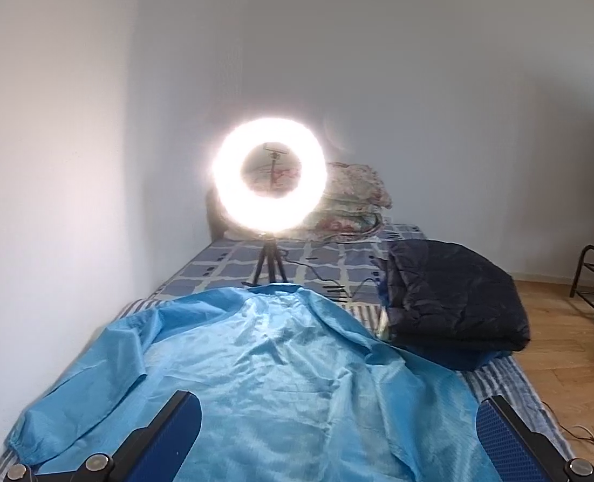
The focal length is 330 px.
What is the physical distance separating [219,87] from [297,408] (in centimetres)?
157.5

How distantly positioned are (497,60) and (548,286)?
1448 mm

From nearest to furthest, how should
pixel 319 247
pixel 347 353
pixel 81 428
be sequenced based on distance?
1. pixel 81 428
2. pixel 347 353
3. pixel 319 247

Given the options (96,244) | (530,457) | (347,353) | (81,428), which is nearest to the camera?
(530,457)

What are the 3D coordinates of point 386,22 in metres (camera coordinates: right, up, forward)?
(0.463, 1.289, 1.587)

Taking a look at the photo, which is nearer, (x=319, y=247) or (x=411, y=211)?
(x=319, y=247)

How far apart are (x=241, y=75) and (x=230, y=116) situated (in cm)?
31.5

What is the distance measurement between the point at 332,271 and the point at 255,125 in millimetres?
482

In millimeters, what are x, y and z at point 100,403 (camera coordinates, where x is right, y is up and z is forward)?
(-362, -270, 471)

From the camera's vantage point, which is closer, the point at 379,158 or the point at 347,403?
the point at 347,403

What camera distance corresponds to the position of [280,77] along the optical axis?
5.843ft

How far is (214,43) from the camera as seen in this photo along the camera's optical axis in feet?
4.744

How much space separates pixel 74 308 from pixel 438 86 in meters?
1.955

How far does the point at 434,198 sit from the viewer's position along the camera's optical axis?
6.002ft

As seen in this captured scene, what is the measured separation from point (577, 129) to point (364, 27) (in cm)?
145.9

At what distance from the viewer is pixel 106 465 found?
2.58 inches

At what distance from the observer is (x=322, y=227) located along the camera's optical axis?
1.416 metres

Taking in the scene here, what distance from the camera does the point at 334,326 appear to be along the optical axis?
0.683m

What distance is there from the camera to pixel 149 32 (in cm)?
94.5

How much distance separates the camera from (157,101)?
1086mm

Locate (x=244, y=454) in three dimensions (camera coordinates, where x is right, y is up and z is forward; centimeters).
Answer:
(-7.9, -28.4, 38.2)

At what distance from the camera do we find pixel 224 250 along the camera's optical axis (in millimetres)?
1224

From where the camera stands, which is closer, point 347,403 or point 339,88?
point 347,403
